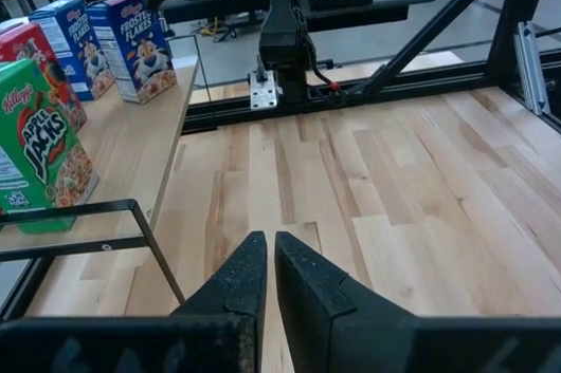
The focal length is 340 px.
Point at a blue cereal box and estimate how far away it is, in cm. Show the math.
Location: (126, 24)
Endpoints: (106, 57), (162, 35)
Apparent size = sqrt((162 - 106)**2 + (57 - 35)**2) = 60 px
True size ~ 7.7 cm
Depth = focal length * true size / apparent size = 340 * 7.7 / 60 = 43.6 cm
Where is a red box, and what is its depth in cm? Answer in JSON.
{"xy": [18, 43], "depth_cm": 34.4}
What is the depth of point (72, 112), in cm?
41.7
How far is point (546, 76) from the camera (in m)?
0.589
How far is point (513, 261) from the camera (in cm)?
35.1
